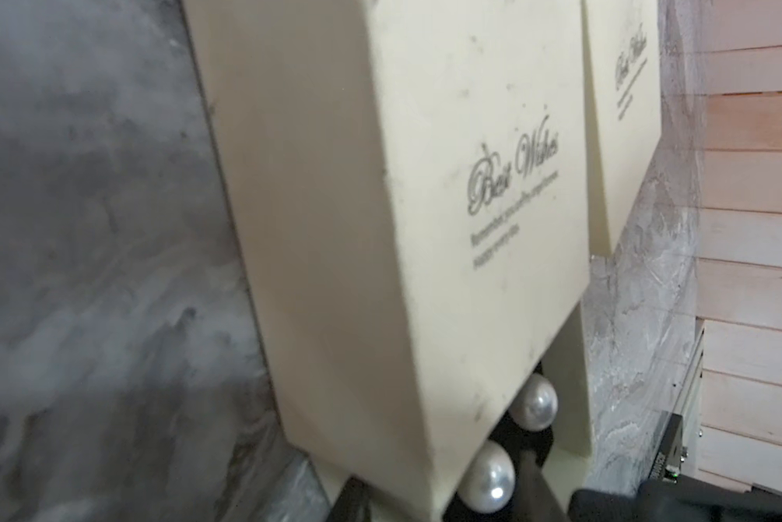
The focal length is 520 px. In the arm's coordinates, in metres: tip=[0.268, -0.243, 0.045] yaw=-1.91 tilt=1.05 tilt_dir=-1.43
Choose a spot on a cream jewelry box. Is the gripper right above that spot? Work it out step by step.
Cream jewelry box: pixel (399, 200)
Going straight down, the gripper lands at: (329, 444)
Gap right in the picture: about -0.023 m (measured parallel to the ground, though from here the point appears right of the landing spot)
Gap up in the picture: about 0.051 m
Picture right, in the arm's axes = (cos(yaw), sin(yaw)) = (cos(-1.91), sin(-1.91)) = (-0.333, -0.943)
Picture up, in the arm's axes = (-sin(yaw), cos(yaw)) = (0.943, -0.333)
Move = gap right * picture right + gap up * picture up = -0.023 * (-0.333, -0.943) + 0.051 * (0.943, -0.333) = (0.056, 0.005) m
Goal = tip + move = (0.268, -0.243) + (0.056, 0.005) = (0.324, -0.238) m
Distance to move = sqrt(0.056^2 + 0.005^2) = 0.056 m
Lined up (within 0.02 m)? 0.056 >= 0.02, so no
